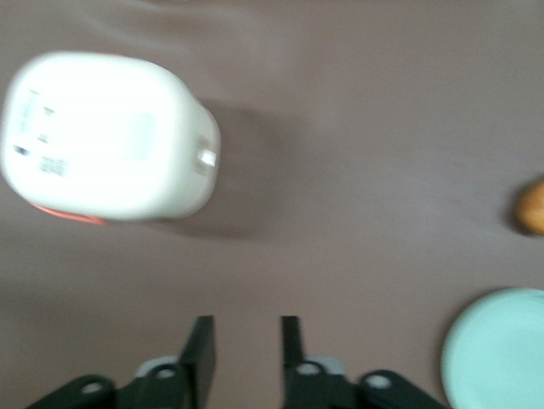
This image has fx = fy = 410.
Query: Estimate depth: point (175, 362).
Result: 11.8 cm
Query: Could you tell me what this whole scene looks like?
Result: A plain brownish-grey surface holds a rounded white appliance-like object, a pale mint-green round item and a small golden-brown object. The two black fingers of a gripper reach in from the bottom edge. The picture is somewhat blurry, and the items are spread well apart.
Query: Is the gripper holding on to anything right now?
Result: No, the black gripper fingers are open with nothing between them.
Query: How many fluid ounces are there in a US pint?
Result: There are 16 US fluid ounces in a US pint.
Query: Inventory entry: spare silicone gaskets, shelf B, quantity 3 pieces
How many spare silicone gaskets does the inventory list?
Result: The inventory lists 3 pieces.
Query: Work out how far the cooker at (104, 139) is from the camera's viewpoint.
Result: 38.6 cm
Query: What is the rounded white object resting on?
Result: The rounded white object is resting on a plain brownish-grey surface.
